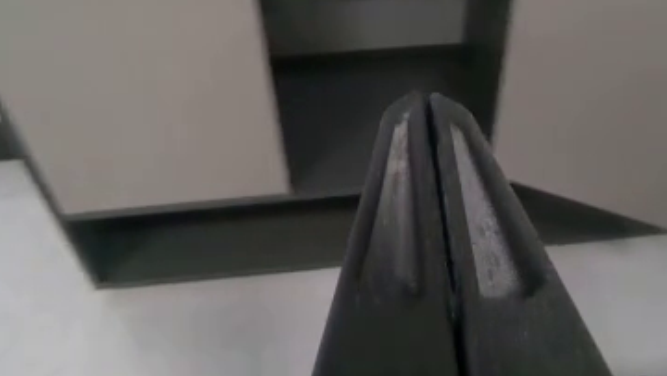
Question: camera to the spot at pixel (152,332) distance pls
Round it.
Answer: 57 centimetres.

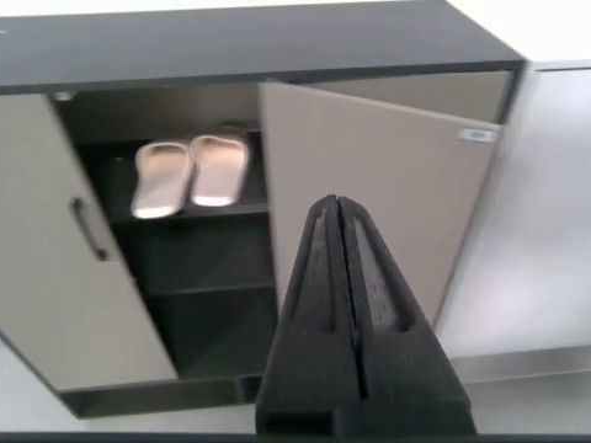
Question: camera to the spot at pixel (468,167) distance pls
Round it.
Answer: 29 centimetres.

